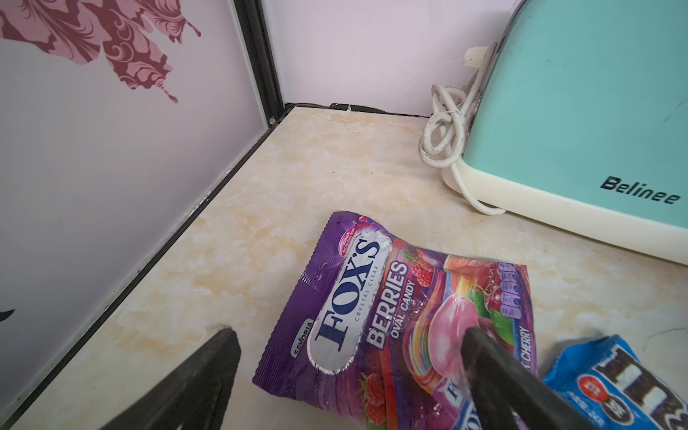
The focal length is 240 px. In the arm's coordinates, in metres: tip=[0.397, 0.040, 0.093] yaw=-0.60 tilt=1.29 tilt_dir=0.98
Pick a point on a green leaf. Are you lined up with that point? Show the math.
Green leaf: pixel (502, 323)
Where the gripper would land if lowered vertically: (349, 379)
Gap right in the image ≈ 0.096 m
Gap up in the image ≈ 0.028 m
Image right, in the arm's axes = (cos(yaw), sin(yaw)) = (cos(-0.60), sin(-0.60)) = (0.825, -0.565)
Image up, in the arm's axes = (-sin(yaw), cos(yaw)) = (0.565, 0.825)
Move = gap right · image right + gap up · image up = 0.096 · (0.825, -0.565) + 0.028 · (0.565, 0.825) = (0.095, -0.031) m
New position = tip + move = (0.397, 0.040) + (0.095, -0.031) = (0.492, 0.009) m
Distance to move = √(0.095² + (-0.031)²) = 0.100 m
Lined up (within 0.02 m)? 0.100 ≥ 0.02, so no
